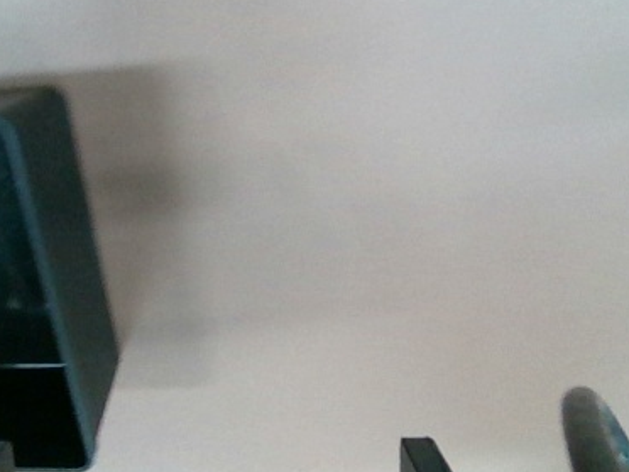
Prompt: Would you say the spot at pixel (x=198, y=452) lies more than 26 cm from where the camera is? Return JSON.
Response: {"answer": true}

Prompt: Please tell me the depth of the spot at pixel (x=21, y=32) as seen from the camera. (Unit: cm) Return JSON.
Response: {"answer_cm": 39.2}

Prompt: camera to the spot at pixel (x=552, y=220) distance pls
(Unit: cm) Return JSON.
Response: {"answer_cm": 44.3}

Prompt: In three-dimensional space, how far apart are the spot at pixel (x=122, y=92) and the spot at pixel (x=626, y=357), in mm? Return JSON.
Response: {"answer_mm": 395}

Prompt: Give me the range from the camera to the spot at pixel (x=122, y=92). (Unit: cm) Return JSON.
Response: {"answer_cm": 40.8}

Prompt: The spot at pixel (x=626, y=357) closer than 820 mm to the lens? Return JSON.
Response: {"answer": true}

